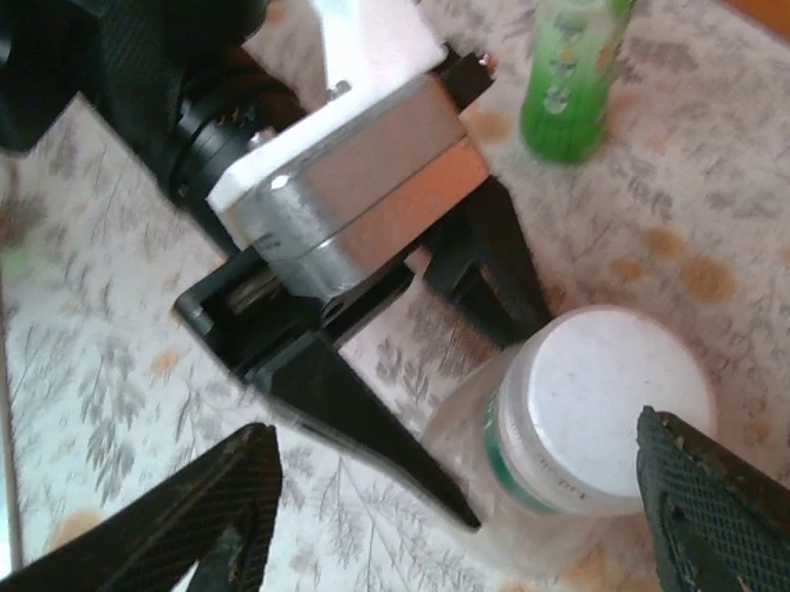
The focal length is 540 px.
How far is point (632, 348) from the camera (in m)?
0.10
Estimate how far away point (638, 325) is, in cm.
10.7
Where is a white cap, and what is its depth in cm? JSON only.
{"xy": [580, 383], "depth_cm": 10.1}
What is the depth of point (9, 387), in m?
0.34
